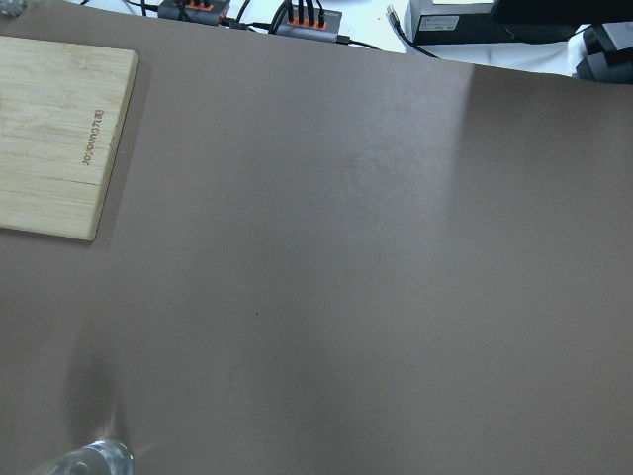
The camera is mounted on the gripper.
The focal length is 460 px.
measured depth of the point at column 180, row 249 - 52.8 cm
distance between the point at column 309, row 305 and the point at column 558, row 382 - 27.7 cm
the point at column 240, row 100 or the point at column 558, row 382 nearer camera - the point at column 558, row 382
